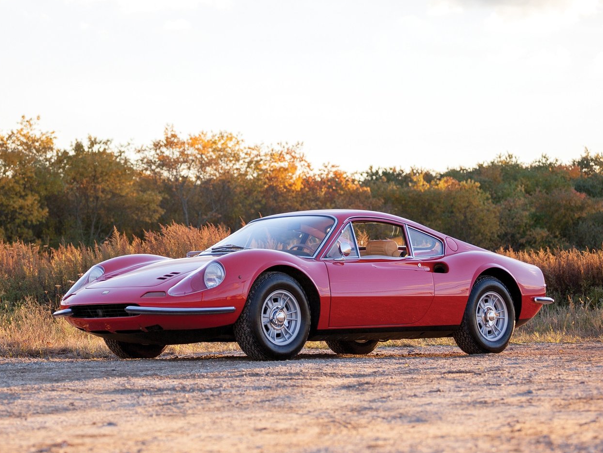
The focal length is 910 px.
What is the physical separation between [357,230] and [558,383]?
21.2 feet

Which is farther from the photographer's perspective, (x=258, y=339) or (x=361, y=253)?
(x=361, y=253)

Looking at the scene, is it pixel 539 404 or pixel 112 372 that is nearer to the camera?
pixel 539 404

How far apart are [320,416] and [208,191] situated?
4966cm

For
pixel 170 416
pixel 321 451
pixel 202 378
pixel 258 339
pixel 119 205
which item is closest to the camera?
pixel 321 451

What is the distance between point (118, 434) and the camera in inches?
171

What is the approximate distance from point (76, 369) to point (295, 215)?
3.04 meters

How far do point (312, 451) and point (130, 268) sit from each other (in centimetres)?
603

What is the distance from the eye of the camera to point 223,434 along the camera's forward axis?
4323mm

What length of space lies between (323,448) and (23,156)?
49.1 m

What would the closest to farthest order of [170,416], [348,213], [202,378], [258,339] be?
[170,416] < [202,378] < [258,339] < [348,213]

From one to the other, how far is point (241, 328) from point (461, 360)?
7.16ft

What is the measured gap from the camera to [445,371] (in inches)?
292

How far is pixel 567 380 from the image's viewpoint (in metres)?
6.52

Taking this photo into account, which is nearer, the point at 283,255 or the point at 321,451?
the point at 321,451

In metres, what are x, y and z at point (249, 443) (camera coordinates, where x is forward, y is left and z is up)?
(4.08, 0.23, -0.97)

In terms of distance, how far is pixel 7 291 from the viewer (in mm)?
17003

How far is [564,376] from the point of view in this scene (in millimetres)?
6848

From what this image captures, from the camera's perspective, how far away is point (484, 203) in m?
54.1

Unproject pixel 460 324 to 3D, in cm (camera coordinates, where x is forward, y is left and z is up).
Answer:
(1003, -175, -108)

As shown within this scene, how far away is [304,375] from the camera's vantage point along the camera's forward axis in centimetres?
698

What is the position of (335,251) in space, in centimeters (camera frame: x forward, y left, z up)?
(923, -34, -25)

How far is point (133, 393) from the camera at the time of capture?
5929mm
